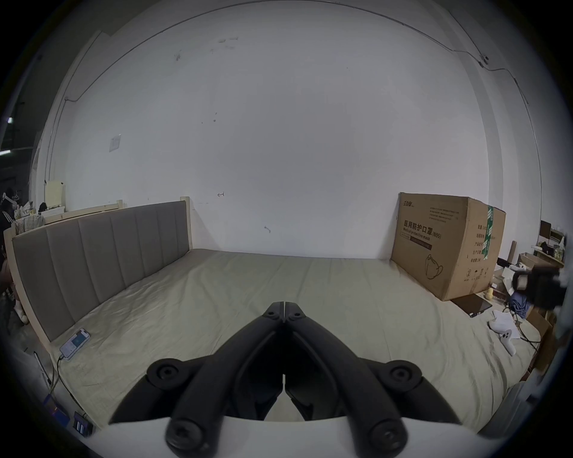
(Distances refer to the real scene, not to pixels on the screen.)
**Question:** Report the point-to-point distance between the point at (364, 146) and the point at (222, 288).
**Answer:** Just about 118.3 centimeters.

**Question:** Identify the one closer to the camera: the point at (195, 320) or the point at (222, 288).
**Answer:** It looks like the point at (195, 320) is nearer.

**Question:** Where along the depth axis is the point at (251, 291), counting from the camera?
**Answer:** About 67.1 centimeters.

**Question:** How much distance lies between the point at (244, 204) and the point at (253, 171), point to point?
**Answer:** They're about 22.2 centimeters apart.

